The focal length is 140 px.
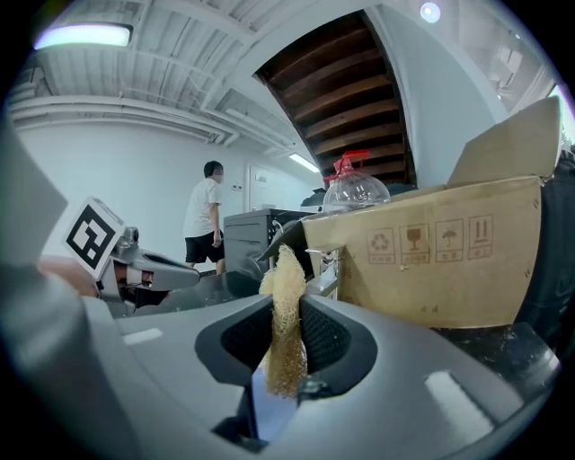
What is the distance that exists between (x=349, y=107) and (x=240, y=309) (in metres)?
1.90

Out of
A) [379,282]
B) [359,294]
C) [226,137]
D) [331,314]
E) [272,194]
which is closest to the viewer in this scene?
[331,314]

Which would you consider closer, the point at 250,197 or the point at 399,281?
the point at 399,281

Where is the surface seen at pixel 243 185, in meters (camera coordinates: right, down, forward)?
(-0.906, -0.805, 2.510)

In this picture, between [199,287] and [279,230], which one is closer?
[199,287]

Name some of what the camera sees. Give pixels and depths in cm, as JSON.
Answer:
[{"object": "sponge", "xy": [285, 305], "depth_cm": 9.4}]

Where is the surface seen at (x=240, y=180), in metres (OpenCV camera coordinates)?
(-0.947, -0.900, 2.456)

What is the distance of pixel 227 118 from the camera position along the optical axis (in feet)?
4.91

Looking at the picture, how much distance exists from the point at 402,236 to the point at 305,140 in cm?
186.4

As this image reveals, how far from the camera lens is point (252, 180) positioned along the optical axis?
2649 millimetres

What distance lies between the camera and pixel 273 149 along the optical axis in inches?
103.46

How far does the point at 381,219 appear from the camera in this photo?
211 mm

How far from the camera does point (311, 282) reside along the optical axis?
0.22 m

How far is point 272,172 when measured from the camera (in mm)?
3072

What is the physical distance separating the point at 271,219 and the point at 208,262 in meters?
1.87

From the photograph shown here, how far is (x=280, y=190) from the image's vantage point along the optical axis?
328.9 centimetres

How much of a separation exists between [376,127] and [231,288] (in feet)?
6.50

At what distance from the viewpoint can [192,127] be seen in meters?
1.51
